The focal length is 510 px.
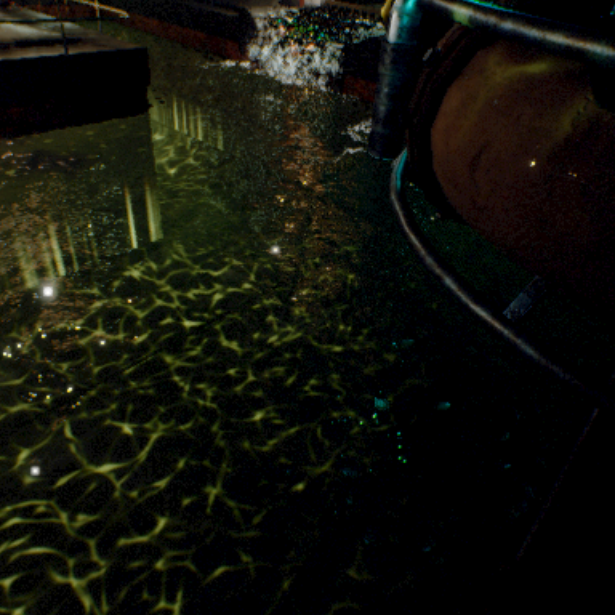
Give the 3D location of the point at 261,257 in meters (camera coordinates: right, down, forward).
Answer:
(-1.16, -1.37, 13.53)

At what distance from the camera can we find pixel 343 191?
14.2 metres

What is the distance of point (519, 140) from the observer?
1810 mm

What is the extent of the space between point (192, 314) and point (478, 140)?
10054mm

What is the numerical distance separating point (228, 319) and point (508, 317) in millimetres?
9947

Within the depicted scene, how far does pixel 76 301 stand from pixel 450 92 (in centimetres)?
1029

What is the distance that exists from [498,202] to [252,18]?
557 inches

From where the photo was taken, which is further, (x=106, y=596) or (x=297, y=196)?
(x=297, y=196)

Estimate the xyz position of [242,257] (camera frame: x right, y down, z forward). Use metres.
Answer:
(-1.64, -1.35, 13.35)

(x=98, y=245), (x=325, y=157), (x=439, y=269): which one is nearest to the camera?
(x=439, y=269)

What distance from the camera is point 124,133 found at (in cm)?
1047

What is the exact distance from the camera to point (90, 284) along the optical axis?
1127cm

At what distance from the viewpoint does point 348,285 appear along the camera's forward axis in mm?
12684

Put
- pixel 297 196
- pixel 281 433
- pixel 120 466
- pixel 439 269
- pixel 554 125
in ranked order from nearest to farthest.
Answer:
pixel 554 125 < pixel 439 269 < pixel 120 466 < pixel 281 433 < pixel 297 196

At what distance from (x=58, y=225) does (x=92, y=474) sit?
15.9 feet

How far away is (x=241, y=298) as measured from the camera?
12.1 meters

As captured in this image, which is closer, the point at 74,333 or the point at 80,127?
the point at 80,127

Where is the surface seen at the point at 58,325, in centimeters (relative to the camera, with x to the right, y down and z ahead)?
(-484, 31, 1057)

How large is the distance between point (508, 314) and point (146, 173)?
10633 mm

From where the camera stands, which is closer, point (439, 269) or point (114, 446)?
point (439, 269)

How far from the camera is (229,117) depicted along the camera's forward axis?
53.3 feet

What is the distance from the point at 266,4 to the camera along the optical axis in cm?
1526

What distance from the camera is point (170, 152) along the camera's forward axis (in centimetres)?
1801
